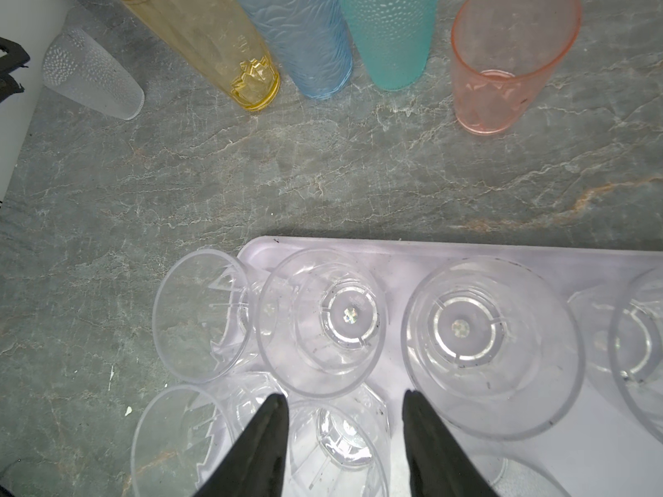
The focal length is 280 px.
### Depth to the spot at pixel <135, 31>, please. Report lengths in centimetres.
about 43.3 centimeters

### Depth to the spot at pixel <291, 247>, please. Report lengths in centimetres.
about 27.9 centimeters

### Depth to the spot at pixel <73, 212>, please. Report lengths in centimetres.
about 40.8 centimeters

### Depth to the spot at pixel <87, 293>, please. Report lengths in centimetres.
about 37.1 centimeters

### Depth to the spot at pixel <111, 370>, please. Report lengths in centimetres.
about 33.8 centimeters

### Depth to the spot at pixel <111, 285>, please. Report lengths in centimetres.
about 36.0 centimeters

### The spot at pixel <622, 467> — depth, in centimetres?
about 17.6 centimeters

